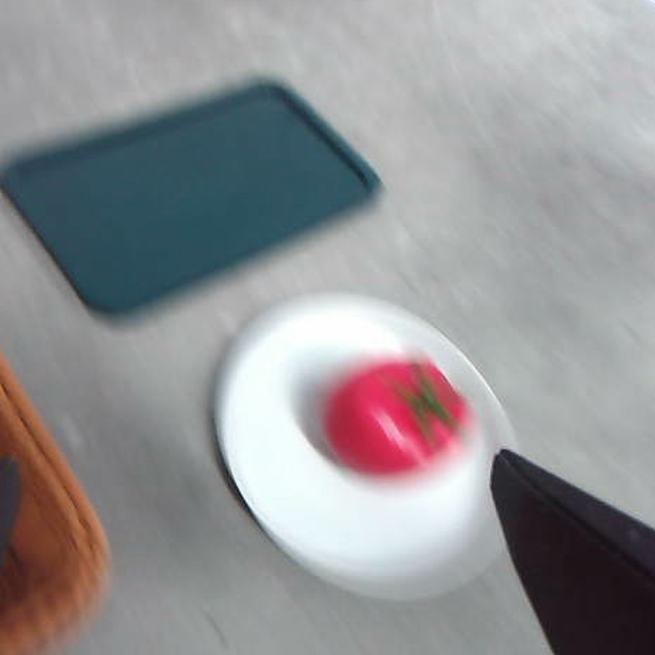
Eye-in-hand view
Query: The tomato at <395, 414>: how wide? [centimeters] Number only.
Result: 7.7
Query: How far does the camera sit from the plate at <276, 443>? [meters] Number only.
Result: 0.391
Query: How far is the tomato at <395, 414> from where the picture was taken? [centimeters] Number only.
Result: 35.5
